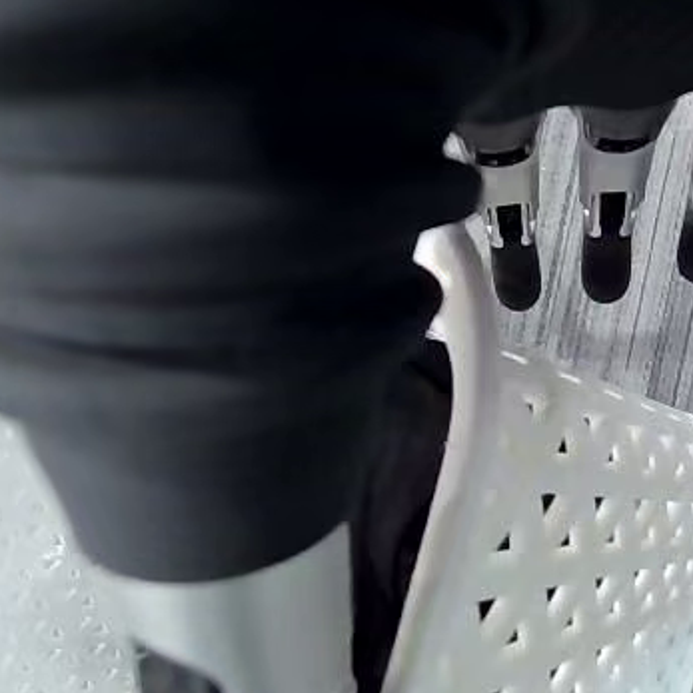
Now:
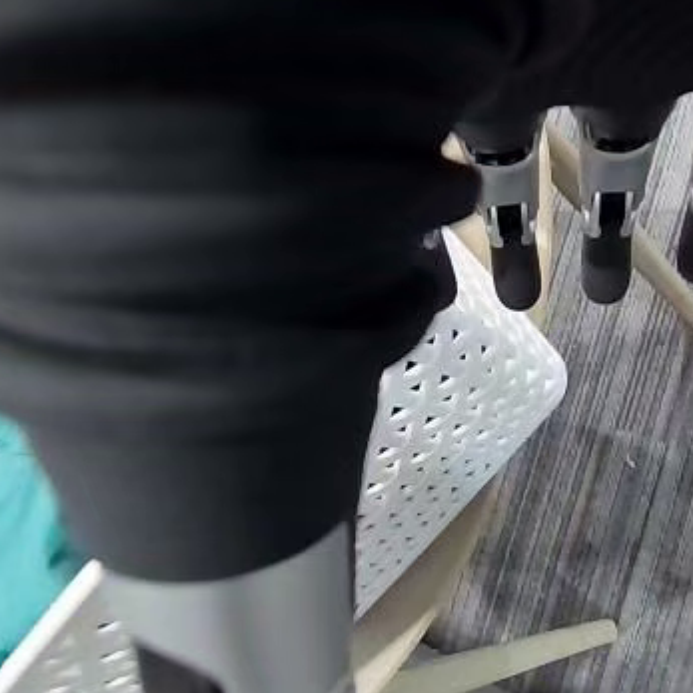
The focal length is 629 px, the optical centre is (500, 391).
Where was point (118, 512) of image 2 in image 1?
on the gripper
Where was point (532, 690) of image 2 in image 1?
out of view
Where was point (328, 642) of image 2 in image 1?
on the gripper
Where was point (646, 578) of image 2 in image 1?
out of view
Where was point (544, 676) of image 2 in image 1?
out of view
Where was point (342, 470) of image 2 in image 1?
on the gripper
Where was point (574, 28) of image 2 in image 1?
on the gripper
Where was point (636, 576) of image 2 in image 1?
out of view
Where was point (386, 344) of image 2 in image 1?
on the gripper
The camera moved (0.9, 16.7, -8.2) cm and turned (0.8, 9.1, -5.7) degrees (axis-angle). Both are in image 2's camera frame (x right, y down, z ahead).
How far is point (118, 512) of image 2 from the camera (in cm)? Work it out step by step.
In image 1: it moves with the camera, so can't triangulate
Estimated depth ≈ 5.8 cm
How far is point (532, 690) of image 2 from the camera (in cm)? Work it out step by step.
In image 1: out of view, so can't triangulate
Estimated depth ≈ 61.5 cm
